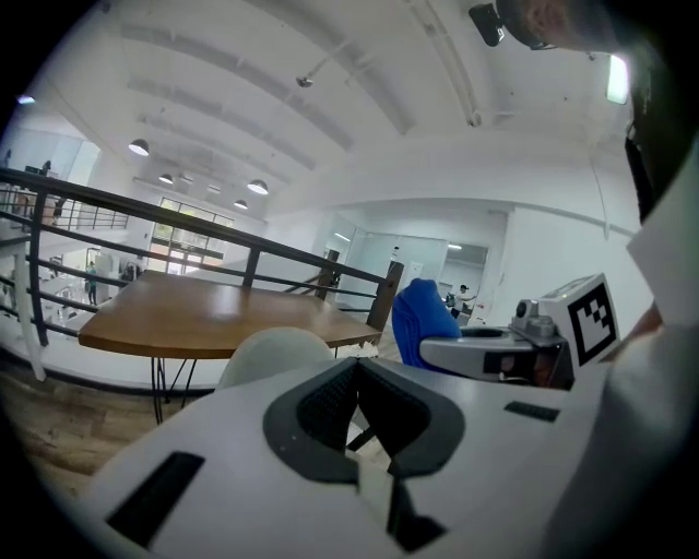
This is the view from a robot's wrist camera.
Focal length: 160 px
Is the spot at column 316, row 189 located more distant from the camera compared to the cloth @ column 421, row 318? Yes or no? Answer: Yes
